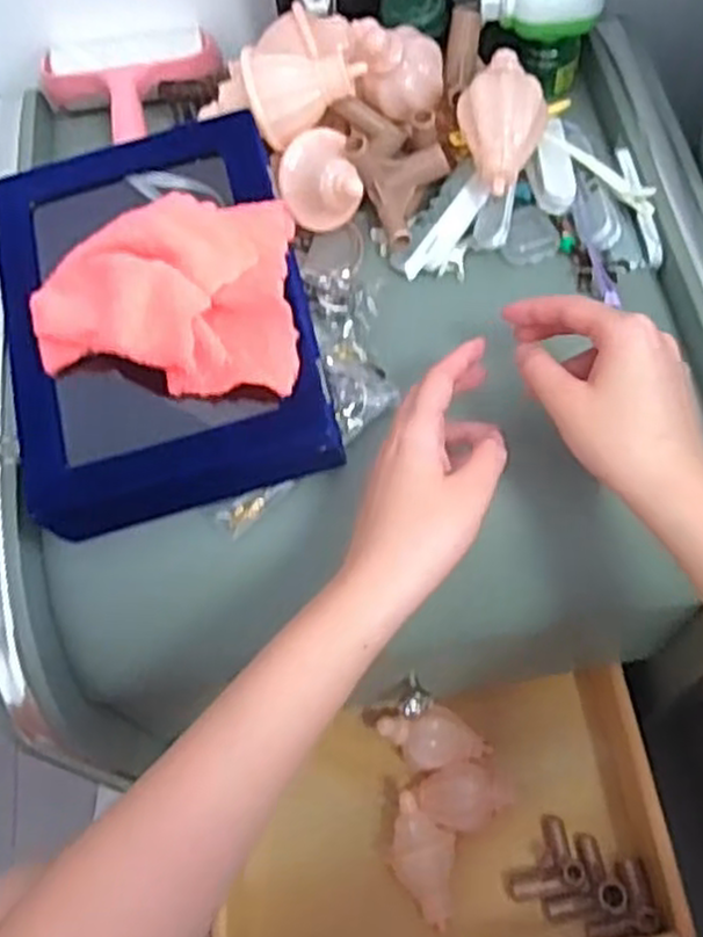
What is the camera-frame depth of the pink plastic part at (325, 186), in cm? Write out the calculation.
Edges: (319, 127), (319, 233)
True size across the view: about 6.3 cm
Apparent size = 233 - 127 = 106 px
Focal length: about 870 px
Distance from the camera = focal length * true size / apparent size = 870 * 6.3 / 106 = 51.7 cm
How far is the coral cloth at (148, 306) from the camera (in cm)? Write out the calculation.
Edges: (29, 306), (290, 306)
True size across the view: about 13.1 cm
Apparent size = 290 - 29 = 261 px
Distance from the camera = focal length * true size / apparent size = 870 * 13.1 / 261 = 43.7 cm
